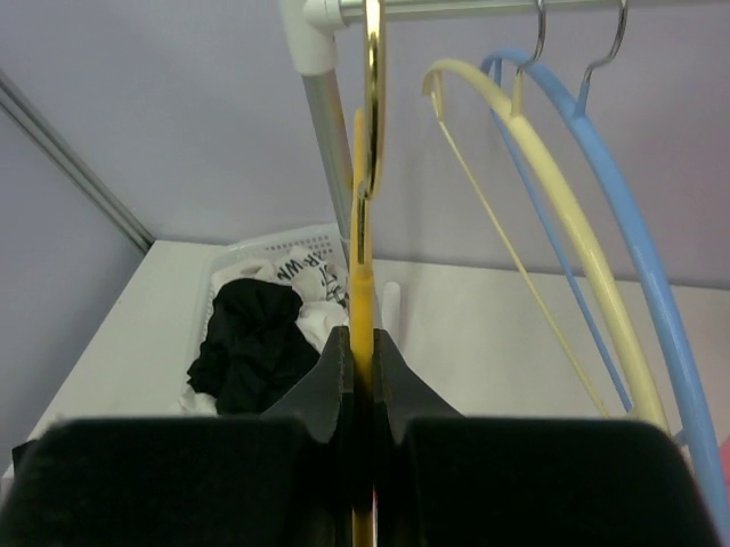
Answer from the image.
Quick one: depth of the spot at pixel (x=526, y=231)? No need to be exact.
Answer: 67 cm
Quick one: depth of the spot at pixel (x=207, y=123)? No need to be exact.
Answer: 64 cm
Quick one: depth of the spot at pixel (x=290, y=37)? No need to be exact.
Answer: 23 cm
